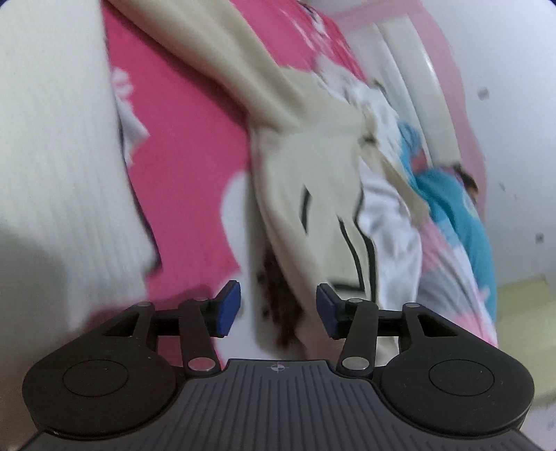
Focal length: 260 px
Input: Depth of the spot at pixel (261, 210) from the viewer in millimetres?
Output: Roughly 212mm
Input: What's the camera's distance to the spot at pixel (456, 163) in millimetres?
Output: Roughly 1122mm
Input: The spot at pixel (226, 89) is how far from the camera in millimetres?
Output: Roughly 196mm
